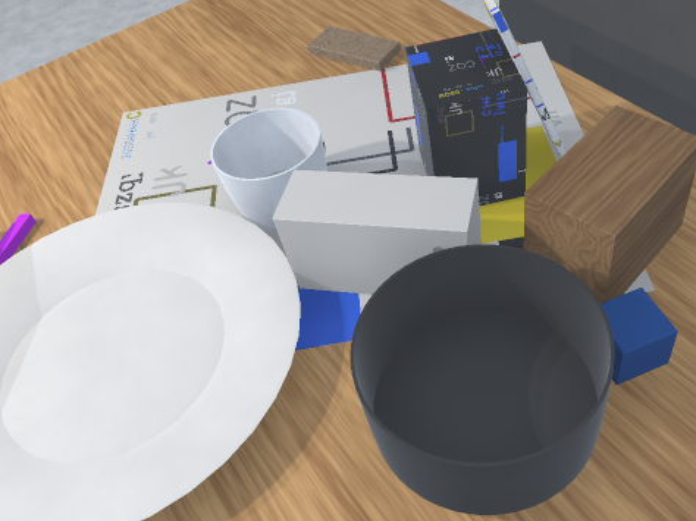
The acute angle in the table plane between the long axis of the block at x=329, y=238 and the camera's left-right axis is 15 degrees.
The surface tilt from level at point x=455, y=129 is 90 degrees.
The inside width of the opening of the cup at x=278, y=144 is 0.072 m.
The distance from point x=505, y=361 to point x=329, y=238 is 0.124 m.
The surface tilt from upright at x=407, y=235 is 1 degree.
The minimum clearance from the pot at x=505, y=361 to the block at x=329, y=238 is 0.004 m.
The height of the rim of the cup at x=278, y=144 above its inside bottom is 0.051 m.
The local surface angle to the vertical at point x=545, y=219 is 0 degrees.
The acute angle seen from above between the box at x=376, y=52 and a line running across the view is 34 degrees.
